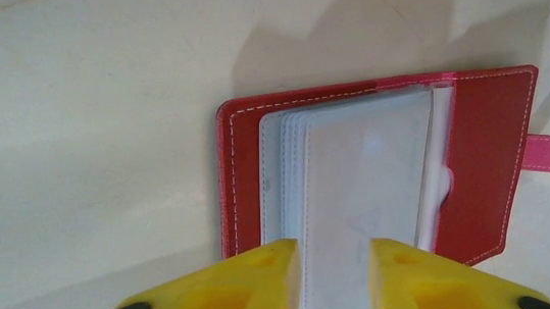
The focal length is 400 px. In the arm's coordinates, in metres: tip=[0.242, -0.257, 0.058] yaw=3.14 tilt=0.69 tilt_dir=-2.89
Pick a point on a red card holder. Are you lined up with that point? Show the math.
Red card holder: pixel (491, 140)
Where the gripper would land if it went straight down: (262, 202)
Offset right in the image ≈ 0.119 m
Offset up in the image ≈ -0.009 m (measured parallel to the ground, though from here the point appears above the landing spot)
Image right, in the arm's axes = (cos(yaw), sin(yaw)) = (cos(3.14), sin(3.14)) = (-1.000, 0.002)
Image up, in the arm's axes = (-sin(yaw), cos(yaw)) = (-0.002, -1.000)
Move = offset right × image right + offset up × image up = 0.119 × (-1.000, 0.002) + (-0.009) × (-0.002, -1.000) = (-0.119, 0.009) m
Target = tip + move = (0.242, -0.257) + (-0.119, 0.009) = (0.123, -0.248) m
Length of the move = √((-0.119)² + 0.009²) = 0.119 m
Lined up (within 0.02 m)? 0.119 ≥ 0.02, so no
